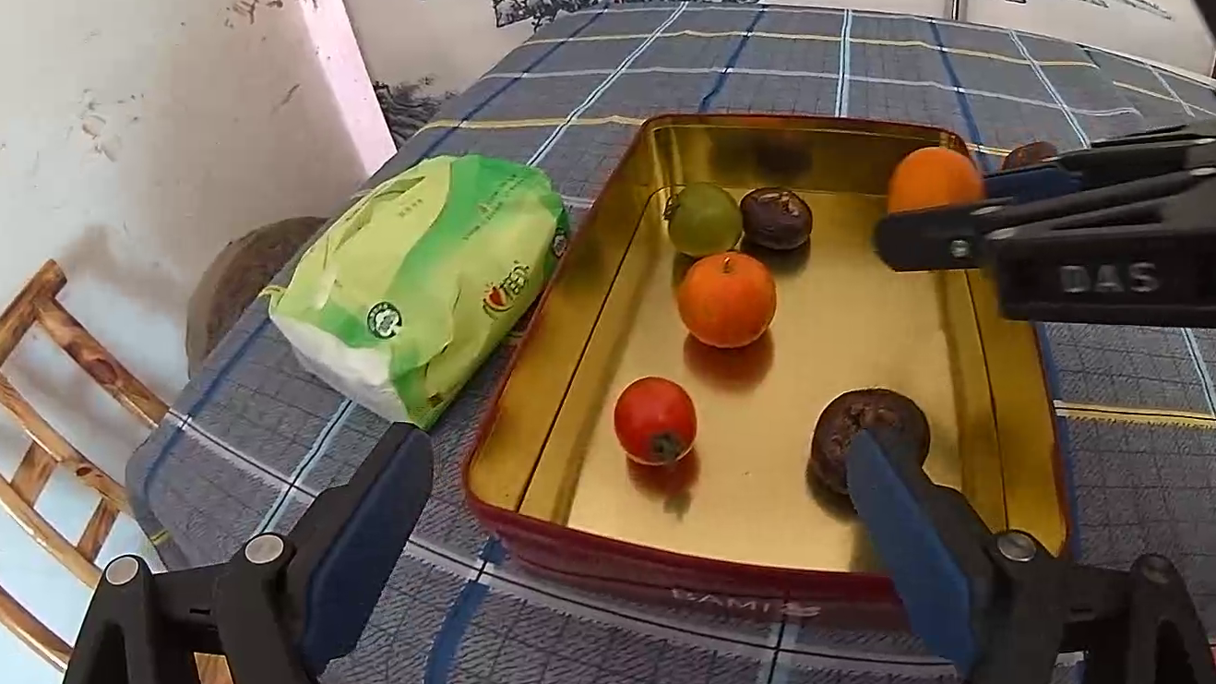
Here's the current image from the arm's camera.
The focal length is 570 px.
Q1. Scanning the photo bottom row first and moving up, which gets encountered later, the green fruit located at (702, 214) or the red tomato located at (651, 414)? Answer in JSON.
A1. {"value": "the green fruit"}

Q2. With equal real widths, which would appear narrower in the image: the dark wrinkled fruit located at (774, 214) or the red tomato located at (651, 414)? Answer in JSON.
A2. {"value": "the dark wrinkled fruit"}

